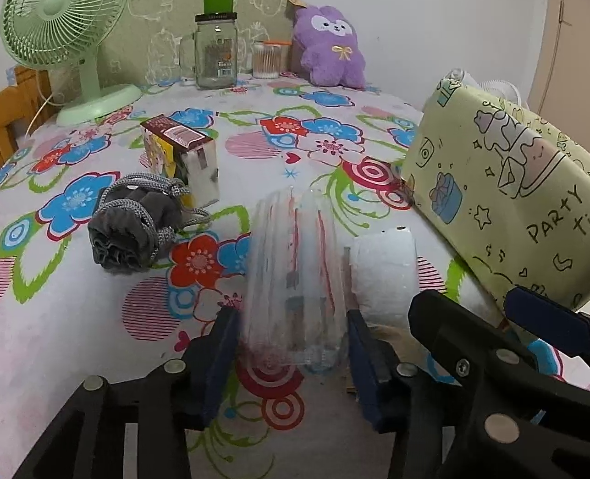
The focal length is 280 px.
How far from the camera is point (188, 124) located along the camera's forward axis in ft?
0.966

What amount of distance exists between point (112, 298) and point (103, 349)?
0.030 metres

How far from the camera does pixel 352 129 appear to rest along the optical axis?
0.310m

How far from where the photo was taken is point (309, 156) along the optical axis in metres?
0.247

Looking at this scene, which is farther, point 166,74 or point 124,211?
point 166,74

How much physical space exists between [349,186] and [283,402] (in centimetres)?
16.6

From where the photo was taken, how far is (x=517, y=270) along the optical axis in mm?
118

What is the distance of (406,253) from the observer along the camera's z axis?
0.453ft

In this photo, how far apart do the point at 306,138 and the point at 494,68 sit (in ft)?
3.178

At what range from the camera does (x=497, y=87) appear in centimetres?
56.4

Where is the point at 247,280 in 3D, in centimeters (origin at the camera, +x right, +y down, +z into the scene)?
(-2.1, 1.9, 12.7)

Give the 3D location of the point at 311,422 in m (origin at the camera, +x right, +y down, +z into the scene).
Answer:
(0.007, 0.072, 0.094)

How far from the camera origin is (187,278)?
0.141 metres

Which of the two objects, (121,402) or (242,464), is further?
(242,464)

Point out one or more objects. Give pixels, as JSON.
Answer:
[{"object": "clear plastic pack", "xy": [292, 282]}]

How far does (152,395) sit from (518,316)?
13.9cm

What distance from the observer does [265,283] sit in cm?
11.9
